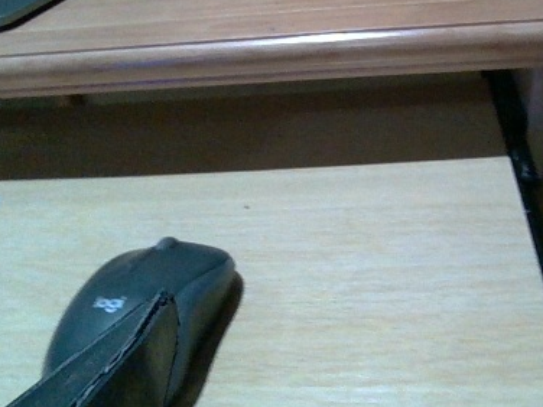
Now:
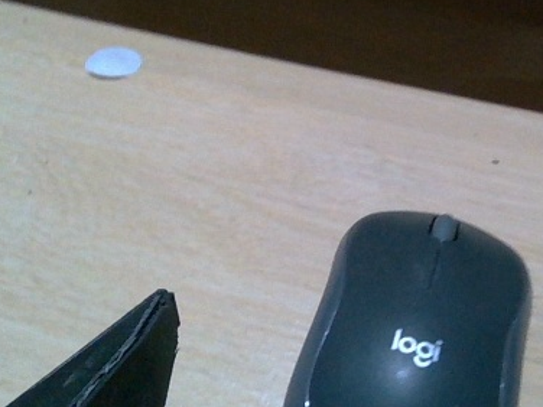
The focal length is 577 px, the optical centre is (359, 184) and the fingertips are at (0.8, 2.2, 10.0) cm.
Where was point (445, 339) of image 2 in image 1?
[129, 295]
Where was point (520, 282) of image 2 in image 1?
[217, 263]
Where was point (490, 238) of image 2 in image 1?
[206, 246]
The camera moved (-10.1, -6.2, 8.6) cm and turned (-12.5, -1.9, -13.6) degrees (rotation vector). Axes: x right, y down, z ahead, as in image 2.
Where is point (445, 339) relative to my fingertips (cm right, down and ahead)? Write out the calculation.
In image 1: (129, 295)
Lens distortion: small
With the camera's turn undone = (129, 295) rotated by (12.5, 1.9, 13.6) degrees = (148, 115)
Parallax in x = 148 - 445 = -297 px
Pixels from centre = 148 - 359 = -211 px
Depth = (focal length · move right - pixels from centre · move ahead) / parallax = (577 · (-10.1) - (-211) · 8.6) / (-297) = (-5827.7 - (-1814.6)) / (-297) = -4013.1 / (-297) = 13.5 cm
Right of the camera = (x - centre x) · depth / focal length = (445 - 359) · 13.5 / 577 = 2.0 cm
Down from the camera = (y - centre y) · depth / focal length = (339 - 184) · 13.5 / 577 = 3.6 cm
Offset = (right, down, depth) - fingertips = (2.0, 3.6, 13.5) - (0.8, 2.2, 10.0) = (1.2, 1.4, 3.5) cm
Between the fingers? no
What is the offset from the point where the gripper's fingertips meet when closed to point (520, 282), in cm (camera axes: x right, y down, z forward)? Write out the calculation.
In image 1: (217, 263)
Lens distortion: small
With the camera's turn undone = (217, 263) rotated by (12.5, 1.9, 13.6) degrees = (237, 104)
Parallax in x = 237 - 520 = -283 px
Pixels from centre = 237 - 359 = -122 px
Depth = (focal length · move right - pixels from centre · move ahead) / parallax = (577 · (-10.1) - (-122) · 8.6) / (-283) = (-5827.7 - (-1049.2)) / (-283) = -4778.5 / (-283) = 16.9 cm
Right of the camera = (x - centre x) · depth / focal length = (520 - 359) · 16.9 / 577 = 4.7 cm
Down from the camera = (y - centre y) · depth / focal length = (282 - 184) · 16.9 / 577 = 2.9 cm
Offset = (right, down, depth) - fingertips = (4.7, 2.9, 16.9) - (0.8, 2.2, 10.0) = (3.9, 0.7, 6.9) cm
Between the fingers? no
